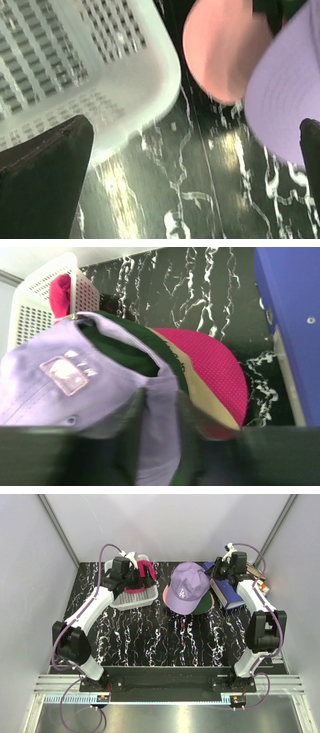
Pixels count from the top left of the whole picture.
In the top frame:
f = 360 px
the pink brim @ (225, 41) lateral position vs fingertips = 2 cm to the right
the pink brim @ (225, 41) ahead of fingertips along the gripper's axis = 15 cm
